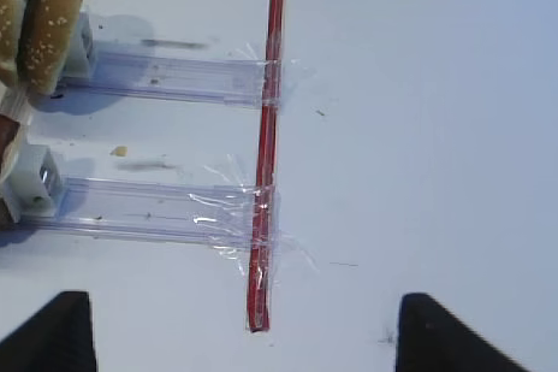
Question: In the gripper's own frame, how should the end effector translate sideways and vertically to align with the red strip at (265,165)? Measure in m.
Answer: 0.013 m to the right and 0.054 m down

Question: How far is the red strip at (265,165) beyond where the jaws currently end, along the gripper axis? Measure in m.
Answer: 0.240 m

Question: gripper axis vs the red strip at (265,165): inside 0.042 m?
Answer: no

